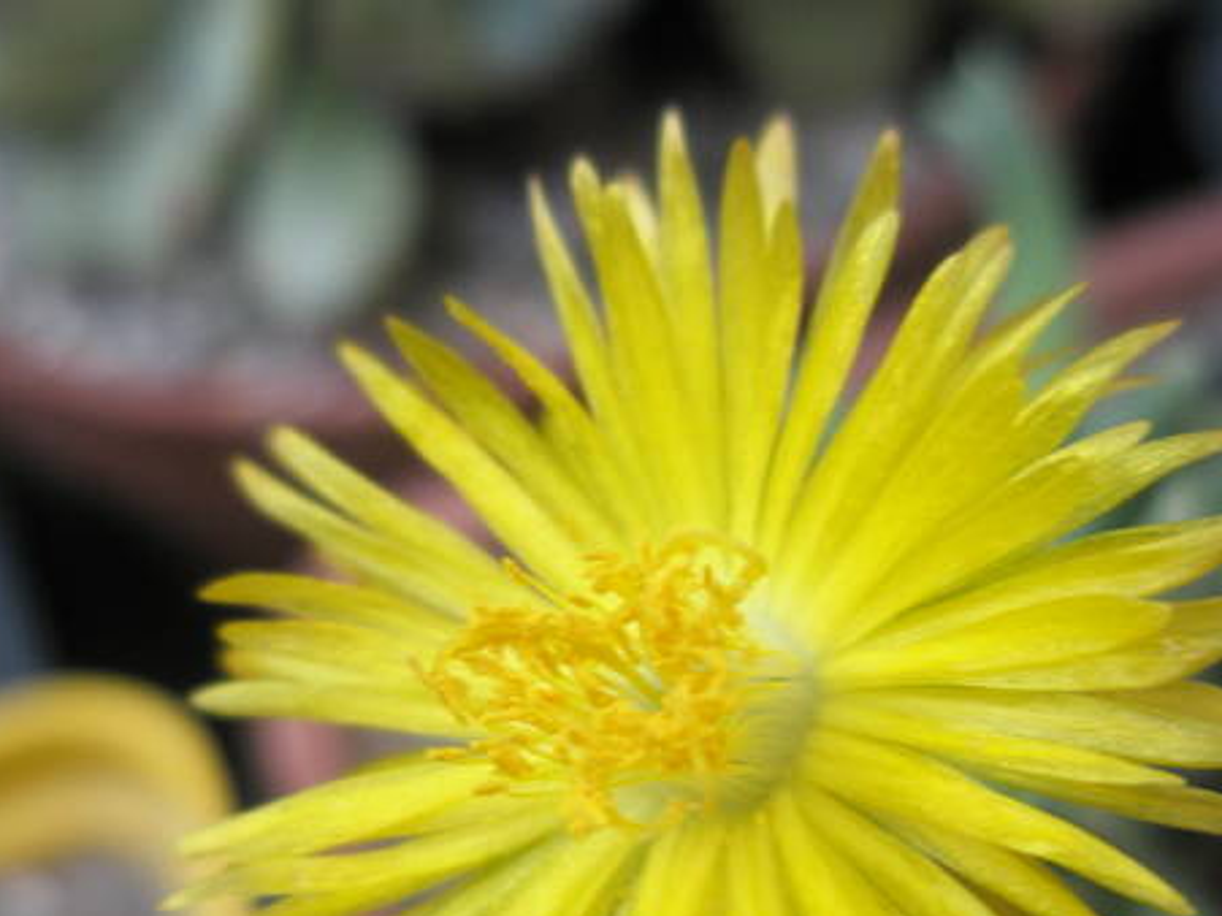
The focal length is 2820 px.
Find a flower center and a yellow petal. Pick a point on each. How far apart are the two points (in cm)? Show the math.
Flower center: at (613, 681), depth ~ 11.0 cm
Yellow petal: at (971, 811), depth ~ 9.3 cm
Offset in the image plane ~ 1.3 cm
Depth offset = 11.0 - 9.3 = 1.7 cm
Total distance = sqrt(offset in the image plane**2 + depth offset**2) = sqrt(1.3**2 + 1.7**2) = 2.1 cm
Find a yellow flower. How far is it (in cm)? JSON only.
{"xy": [732, 738], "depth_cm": 10.4}
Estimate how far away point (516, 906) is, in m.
0.103
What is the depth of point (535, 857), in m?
0.105
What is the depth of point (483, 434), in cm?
10.6
